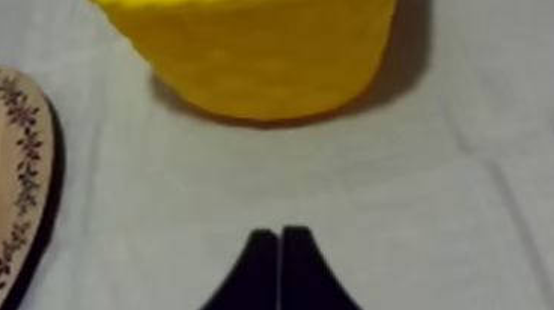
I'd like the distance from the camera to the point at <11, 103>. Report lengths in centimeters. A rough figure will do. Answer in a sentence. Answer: The range from the camera to the point at <11, 103> is 40 cm.
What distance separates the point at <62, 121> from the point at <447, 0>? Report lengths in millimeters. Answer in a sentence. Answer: The segment joining the point at <62, 121> and the point at <447, 0> has a length of 278 mm.
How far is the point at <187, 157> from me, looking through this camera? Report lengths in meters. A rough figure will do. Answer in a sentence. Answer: Looking through the camera, the point at <187, 157> is about 0.34 m away.
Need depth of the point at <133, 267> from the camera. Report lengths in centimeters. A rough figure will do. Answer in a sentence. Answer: The z-distance from the camera to the point at <133, 267> is 31 cm.
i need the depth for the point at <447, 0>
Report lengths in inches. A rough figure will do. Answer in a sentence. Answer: The point at <447, 0> is at a depth of 15 in.
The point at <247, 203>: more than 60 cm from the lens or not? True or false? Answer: False
